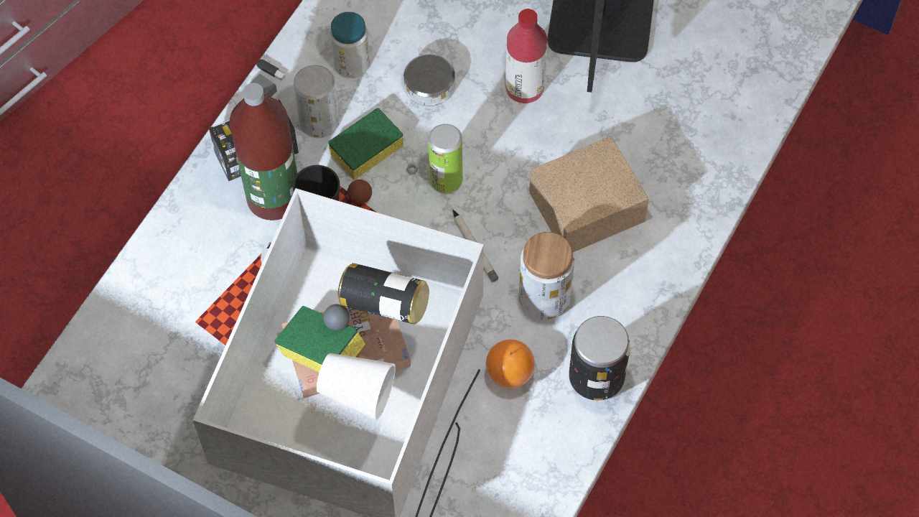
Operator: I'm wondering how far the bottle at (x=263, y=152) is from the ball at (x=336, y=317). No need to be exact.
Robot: 0.3 m
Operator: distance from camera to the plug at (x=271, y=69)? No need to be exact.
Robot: 3.1 m
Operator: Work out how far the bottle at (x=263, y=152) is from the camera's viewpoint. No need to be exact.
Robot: 2.8 m
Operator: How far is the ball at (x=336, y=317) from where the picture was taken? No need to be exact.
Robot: 2.7 m
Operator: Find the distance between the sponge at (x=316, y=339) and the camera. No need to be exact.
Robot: 2.8 m
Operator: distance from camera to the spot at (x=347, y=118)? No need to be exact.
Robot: 3.0 m
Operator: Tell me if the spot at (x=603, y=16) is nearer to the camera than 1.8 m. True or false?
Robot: false
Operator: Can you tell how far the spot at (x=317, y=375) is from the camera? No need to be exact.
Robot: 2.8 m
